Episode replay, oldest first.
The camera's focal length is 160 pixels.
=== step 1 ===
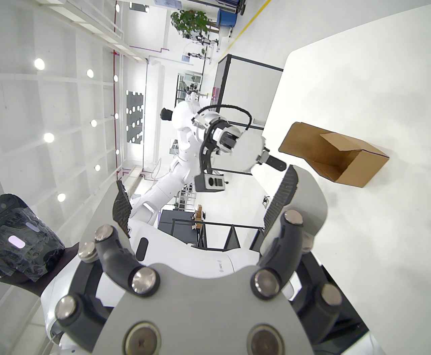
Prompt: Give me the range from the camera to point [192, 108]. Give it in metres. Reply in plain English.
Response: It's roughly 0.38 metres from the lens.

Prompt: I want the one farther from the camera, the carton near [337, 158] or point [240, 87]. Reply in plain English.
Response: Point [240, 87] is the farther one.

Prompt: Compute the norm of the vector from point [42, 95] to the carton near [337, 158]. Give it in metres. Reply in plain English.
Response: Close to 5.51 metres.

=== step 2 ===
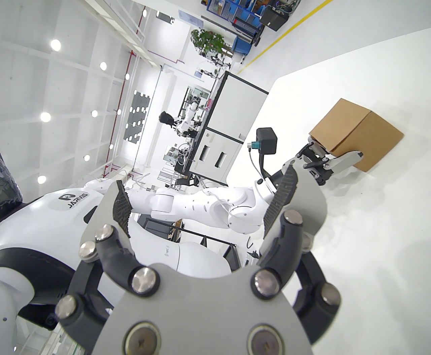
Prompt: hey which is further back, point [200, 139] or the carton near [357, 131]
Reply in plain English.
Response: Point [200, 139] is more distant.

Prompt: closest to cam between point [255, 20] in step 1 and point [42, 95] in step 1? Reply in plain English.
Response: Point [255, 20] in step 1 is closer.

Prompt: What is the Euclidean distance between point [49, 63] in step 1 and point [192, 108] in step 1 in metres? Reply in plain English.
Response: 5.43 metres

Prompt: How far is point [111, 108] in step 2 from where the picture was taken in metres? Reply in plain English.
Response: The camera is 5.55 metres from point [111, 108] in step 2.

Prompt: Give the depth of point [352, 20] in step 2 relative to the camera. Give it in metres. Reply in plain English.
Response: Estimated at 1.23 metres.

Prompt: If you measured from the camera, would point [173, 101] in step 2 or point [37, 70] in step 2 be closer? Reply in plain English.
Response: The nearer one is point [37, 70] in step 2.

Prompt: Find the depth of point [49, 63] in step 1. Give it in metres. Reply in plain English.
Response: It's 3.51 metres away.

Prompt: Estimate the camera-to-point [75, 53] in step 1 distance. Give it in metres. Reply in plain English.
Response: About 4.11 metres from the camera.

